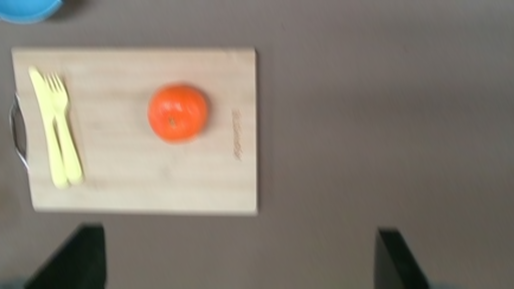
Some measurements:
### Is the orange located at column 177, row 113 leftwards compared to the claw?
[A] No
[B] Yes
[B] Yes

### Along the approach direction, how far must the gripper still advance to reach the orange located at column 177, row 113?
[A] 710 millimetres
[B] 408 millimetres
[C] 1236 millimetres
[B] 408 millimetres

